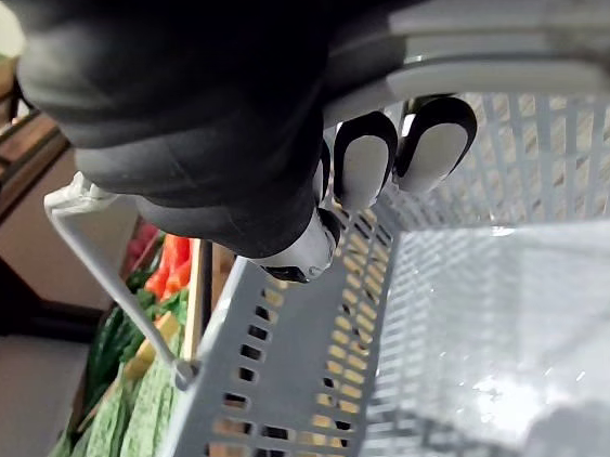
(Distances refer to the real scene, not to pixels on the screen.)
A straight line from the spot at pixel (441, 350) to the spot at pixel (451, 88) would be 27.4 centimeters long.
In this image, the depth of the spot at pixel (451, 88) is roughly 6.7 centimeters.
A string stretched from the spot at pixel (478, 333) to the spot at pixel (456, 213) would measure 11.2 centimeters.
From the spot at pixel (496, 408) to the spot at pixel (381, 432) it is 9.6 centimeters.
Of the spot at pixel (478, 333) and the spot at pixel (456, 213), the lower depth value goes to the spot at pixel (478, 333).
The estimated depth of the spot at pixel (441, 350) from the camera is 28.7 centimeters.
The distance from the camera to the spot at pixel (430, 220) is 33.8 centimeters.
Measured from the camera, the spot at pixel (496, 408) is 25.2 centimeters away.
